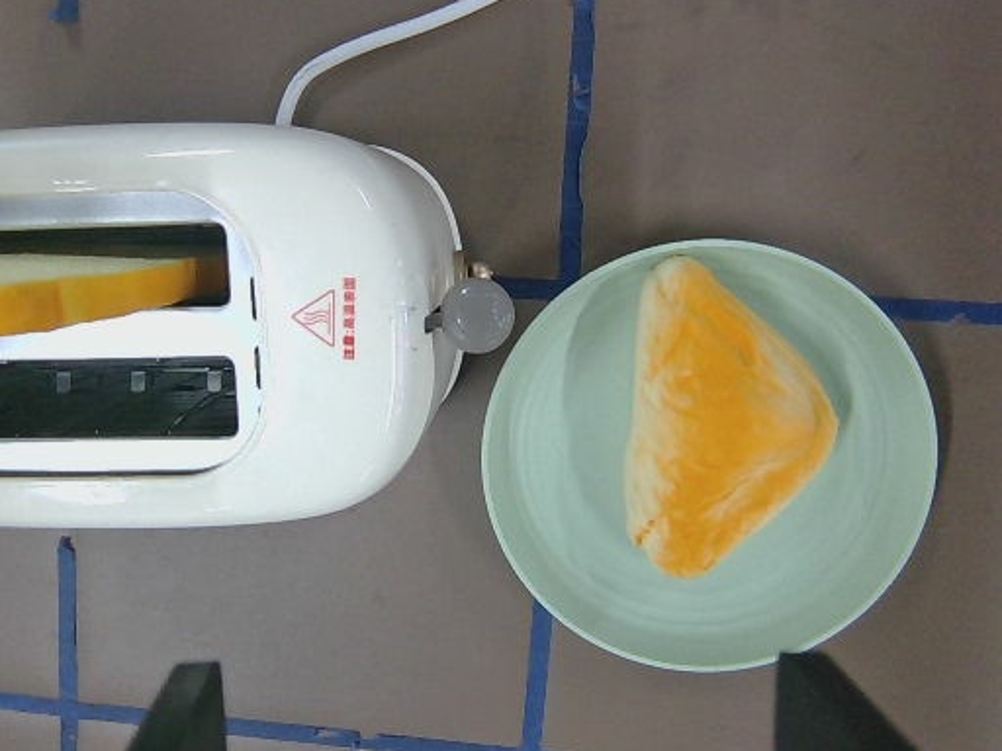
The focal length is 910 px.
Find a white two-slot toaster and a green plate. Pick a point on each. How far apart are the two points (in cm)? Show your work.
White two-slot toaster: at (273, 397), depth ≈ 28.4 cm
Green plate: at (807, 574), depth ≈ 42.1 cm
Gap across the image ≈ 24.1 cm
Depth gap = 42.1 - 28.4 = 13.7 cm
Distance = √(gap across the image² + depth gap²) = √(24.1² + 13.7²) = 27.7 cm
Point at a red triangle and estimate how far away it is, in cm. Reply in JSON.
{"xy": [316, 317], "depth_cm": 27.7}
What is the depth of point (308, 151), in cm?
27.4
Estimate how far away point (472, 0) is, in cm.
40.7
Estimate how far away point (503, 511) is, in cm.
42.1
